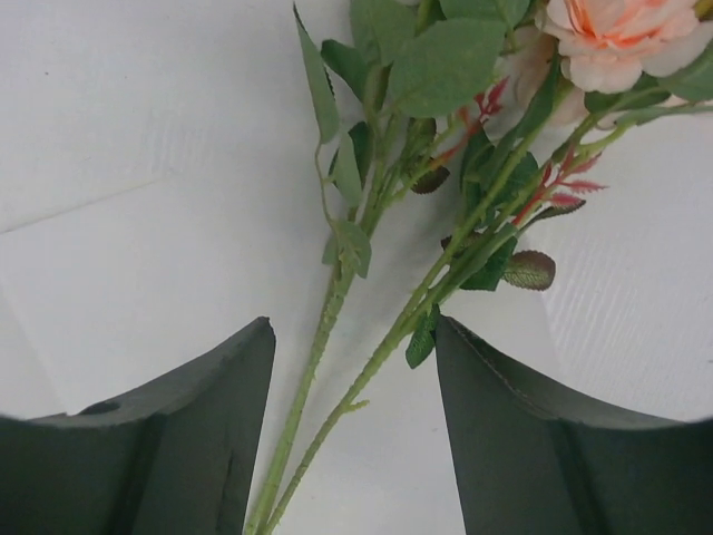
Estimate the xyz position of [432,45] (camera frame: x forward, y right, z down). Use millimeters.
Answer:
(159, 28, -84)

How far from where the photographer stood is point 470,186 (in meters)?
0.197

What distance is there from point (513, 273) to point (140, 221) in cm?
18.7

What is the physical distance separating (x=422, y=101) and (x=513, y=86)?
0.053 meters

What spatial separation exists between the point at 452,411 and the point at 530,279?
0.097m

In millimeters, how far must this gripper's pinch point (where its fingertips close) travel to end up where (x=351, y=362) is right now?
95

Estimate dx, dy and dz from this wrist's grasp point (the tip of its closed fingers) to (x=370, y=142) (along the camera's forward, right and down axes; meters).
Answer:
(0.040, 0.007, -0.075)

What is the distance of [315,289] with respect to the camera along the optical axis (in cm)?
23.1

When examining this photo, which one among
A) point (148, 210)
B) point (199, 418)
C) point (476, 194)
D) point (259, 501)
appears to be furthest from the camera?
point (259, 501)

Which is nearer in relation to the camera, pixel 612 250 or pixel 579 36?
pixel 579 36

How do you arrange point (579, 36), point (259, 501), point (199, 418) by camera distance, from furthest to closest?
point (259, 501), point (579, 36), point (199, 418)

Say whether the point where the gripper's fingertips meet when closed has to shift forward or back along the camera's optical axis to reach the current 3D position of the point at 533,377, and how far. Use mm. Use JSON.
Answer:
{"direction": "back", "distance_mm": 58}

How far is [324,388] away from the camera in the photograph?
243mm

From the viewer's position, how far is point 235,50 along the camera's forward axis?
0.207 metres

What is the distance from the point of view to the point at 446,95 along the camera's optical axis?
0.532 ft

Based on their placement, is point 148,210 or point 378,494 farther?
point 378,494

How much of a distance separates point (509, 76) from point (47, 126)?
0.731 ft

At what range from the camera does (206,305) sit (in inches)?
9.18

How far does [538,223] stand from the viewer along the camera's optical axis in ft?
0.730

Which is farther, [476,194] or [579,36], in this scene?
[476,194]

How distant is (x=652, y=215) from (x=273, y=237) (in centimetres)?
19.5

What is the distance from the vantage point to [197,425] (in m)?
0.079

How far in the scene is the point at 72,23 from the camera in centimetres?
20.5

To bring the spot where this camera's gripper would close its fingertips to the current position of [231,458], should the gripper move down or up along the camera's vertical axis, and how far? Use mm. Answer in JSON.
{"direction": "down", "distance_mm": 25}

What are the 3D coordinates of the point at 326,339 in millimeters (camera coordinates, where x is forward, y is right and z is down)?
(234, -17, 35)

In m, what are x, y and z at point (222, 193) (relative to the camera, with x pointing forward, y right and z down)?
(0.221, -0.069, -0.041)

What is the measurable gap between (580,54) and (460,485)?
15.9 cm
